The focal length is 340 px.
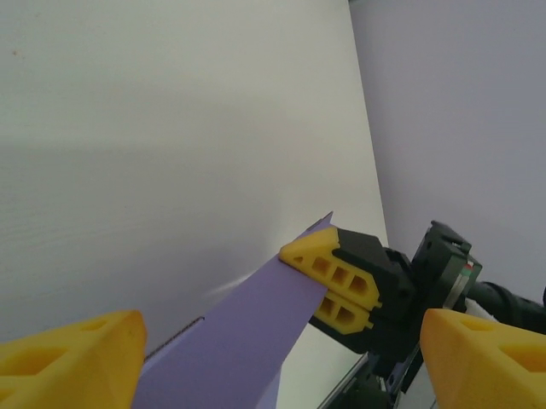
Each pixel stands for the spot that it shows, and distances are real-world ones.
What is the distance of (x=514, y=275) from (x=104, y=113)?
2.432 ft

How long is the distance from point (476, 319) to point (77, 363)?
9.0 cm

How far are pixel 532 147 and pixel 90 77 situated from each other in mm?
706

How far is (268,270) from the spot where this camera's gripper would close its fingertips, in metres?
0.08

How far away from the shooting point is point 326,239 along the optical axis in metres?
0.18

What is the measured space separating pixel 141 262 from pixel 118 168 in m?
0.08

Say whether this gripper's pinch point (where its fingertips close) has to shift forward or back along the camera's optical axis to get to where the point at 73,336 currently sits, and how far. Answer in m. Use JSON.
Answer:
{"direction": "back", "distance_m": 0.019}

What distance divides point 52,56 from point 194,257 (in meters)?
0.20

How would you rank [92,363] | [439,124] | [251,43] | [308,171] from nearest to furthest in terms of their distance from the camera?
[92,363] → [251,43] → [308,171] → [439,124]

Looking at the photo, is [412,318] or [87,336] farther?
[412,318]

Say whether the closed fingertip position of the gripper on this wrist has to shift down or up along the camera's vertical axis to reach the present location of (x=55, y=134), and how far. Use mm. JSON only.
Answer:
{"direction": "up", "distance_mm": 86}

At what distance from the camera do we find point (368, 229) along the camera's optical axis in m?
0.66

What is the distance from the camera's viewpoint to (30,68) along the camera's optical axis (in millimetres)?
232

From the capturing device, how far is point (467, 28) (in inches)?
25.27

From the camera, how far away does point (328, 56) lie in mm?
624

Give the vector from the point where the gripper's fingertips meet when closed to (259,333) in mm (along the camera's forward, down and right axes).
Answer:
(38, 16, -6)

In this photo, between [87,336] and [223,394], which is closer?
[87,336]

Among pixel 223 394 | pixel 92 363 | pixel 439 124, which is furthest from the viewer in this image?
pixel 439 124

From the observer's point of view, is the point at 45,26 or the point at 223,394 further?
the point at 45,26

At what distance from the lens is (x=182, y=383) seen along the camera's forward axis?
0.366 ft

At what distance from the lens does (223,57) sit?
0.39 m

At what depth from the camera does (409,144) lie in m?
0.73

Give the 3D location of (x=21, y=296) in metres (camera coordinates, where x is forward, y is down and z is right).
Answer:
(0.213, 0.059, -0.160)

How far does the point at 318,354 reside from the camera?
46.7 cm

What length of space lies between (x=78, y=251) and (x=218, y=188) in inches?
6.07

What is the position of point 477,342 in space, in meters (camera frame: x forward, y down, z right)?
(0.069, 0.029, 0.043)

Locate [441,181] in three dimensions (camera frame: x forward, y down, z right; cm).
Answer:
(69.9, -4.9, 35.9)
